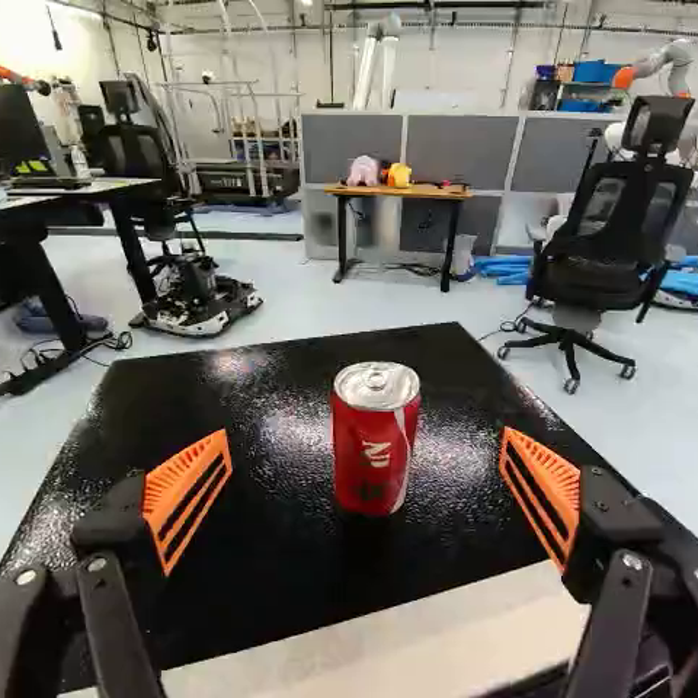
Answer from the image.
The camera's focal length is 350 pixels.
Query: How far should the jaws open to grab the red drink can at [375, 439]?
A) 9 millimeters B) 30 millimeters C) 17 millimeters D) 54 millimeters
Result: D)
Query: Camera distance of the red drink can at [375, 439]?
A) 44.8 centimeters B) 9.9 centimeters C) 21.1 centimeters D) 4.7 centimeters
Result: C)
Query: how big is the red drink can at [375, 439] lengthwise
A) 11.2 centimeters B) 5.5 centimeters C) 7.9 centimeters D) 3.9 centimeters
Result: A)
